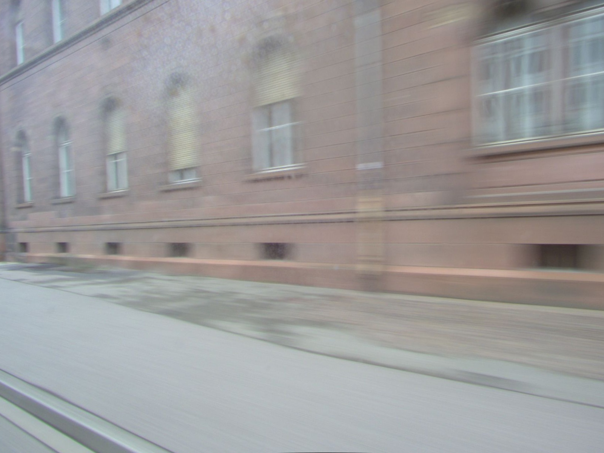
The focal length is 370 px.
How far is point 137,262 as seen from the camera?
35.0ft

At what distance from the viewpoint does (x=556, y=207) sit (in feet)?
16.6

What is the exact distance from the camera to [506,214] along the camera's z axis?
211 inches

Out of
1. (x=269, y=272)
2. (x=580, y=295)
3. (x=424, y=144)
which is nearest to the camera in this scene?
(x=580, y=295)

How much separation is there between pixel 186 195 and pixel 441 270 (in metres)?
6.65

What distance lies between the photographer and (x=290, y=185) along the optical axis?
780 cm

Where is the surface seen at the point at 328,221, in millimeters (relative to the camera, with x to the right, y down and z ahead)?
(530, -96, 7106)

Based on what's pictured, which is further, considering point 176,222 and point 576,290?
point 176,222

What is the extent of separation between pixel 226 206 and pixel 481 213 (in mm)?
5652

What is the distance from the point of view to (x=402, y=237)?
6304 mm

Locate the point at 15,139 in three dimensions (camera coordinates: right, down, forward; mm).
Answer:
(-11451, -3358, 15633)

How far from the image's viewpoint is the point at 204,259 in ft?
30.2

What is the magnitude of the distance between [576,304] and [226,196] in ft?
23.2

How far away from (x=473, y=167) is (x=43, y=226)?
49.5 feet

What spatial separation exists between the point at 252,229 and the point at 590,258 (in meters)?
6.14

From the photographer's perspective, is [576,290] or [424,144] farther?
[424,144]

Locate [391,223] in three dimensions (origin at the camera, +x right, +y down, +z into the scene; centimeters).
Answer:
(157, -5, 642)

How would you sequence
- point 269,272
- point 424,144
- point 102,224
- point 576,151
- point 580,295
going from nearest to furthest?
1. point 580,295
2. point 576,151
3. point 424,144
4. point 269,272
5. point 102,224

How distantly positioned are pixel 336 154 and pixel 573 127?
153 inches

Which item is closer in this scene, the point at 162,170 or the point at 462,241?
the point at 462,241

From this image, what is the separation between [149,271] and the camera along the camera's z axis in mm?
10386

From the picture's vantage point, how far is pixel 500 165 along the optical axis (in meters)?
5.72

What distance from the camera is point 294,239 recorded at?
25.1ft
